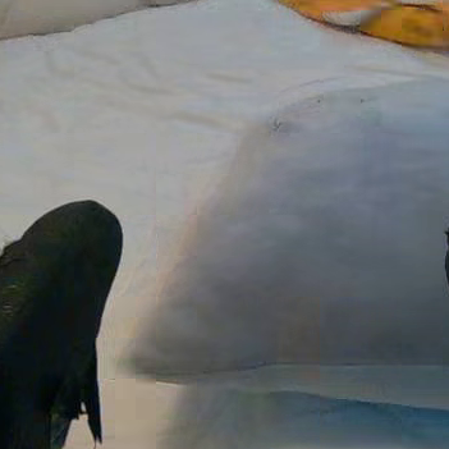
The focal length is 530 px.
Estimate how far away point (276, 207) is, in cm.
26.1
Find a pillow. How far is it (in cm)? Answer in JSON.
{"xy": [305, 283], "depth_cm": 23.9}
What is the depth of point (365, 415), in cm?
31.0
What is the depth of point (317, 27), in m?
0.90
